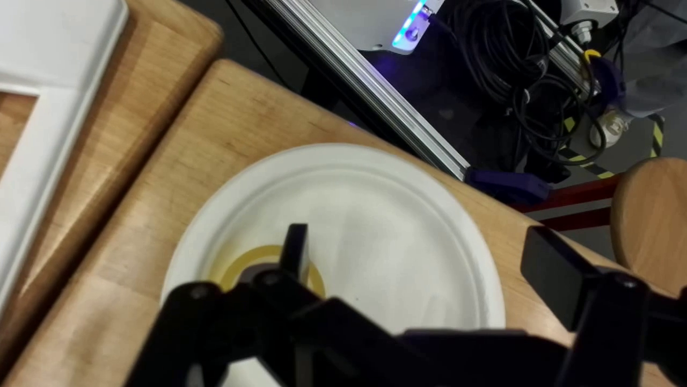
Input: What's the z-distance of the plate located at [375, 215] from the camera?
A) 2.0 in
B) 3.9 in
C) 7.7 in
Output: C
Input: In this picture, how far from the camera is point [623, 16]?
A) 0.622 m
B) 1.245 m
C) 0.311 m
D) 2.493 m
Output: A
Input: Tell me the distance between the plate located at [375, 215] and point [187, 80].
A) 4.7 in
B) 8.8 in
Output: A
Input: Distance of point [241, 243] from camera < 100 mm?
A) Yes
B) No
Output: B
